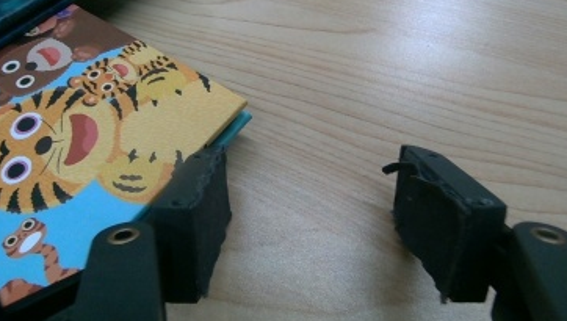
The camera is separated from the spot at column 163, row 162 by 0.094 m.
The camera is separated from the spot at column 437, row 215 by 0.072 m.
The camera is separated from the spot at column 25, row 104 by 0.105 m.
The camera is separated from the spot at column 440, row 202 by 0.071 m.
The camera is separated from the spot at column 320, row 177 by 0.115 m.
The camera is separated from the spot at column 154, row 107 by 0.104 m.
